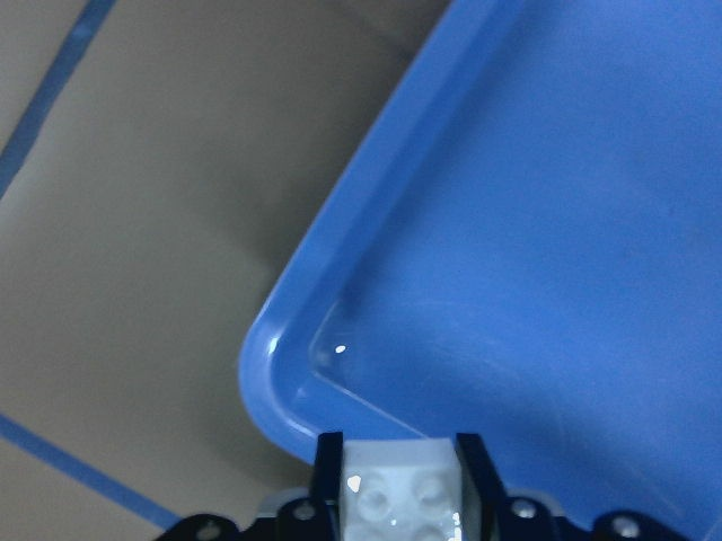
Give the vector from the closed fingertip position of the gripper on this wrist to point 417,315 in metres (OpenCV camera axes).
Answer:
(0.012, -0.038, 0.074)

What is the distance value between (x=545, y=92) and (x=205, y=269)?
0.537 ft

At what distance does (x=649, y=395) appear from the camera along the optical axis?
0.793 ft

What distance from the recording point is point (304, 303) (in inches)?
8.91

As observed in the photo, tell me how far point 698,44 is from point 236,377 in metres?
0.25

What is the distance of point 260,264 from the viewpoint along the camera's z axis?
22.7 centimetres

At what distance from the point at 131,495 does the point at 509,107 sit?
245 millimetres

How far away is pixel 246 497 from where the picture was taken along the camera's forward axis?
0.24 m

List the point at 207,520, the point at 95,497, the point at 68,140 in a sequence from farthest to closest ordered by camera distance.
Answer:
1. the point at 95,497
2. the point at 68,140
3. the point at 207,520

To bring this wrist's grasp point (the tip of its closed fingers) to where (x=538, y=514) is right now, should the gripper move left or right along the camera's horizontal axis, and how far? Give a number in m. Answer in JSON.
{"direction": "right", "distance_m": 0.024}

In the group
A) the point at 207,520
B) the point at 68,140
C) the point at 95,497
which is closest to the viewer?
the point at 207,520

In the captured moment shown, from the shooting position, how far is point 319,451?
0.468 feet

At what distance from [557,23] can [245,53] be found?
13.0cm

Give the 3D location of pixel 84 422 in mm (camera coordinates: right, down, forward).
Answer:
(-128, 68, 239)

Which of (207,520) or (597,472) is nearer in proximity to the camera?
(207,520)

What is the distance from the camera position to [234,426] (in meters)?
0.24

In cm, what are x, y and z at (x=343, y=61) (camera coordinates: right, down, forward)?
(-0.8, -8.8, 21.7)

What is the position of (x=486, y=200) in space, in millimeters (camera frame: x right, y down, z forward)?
(53, -32, 227)

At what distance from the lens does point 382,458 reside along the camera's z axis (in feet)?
0.45

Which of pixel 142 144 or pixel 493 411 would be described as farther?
pixel 493 411

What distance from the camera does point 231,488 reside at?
0.794 ft

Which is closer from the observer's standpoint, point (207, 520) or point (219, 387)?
point (207, 520)

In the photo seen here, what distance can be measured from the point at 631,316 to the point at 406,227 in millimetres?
110

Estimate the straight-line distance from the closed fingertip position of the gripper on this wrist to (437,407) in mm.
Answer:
83

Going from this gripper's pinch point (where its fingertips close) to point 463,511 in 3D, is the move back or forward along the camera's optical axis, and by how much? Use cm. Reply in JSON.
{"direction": "back", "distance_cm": 2.3}

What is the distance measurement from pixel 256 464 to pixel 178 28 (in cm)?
19.2

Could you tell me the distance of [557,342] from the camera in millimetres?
237
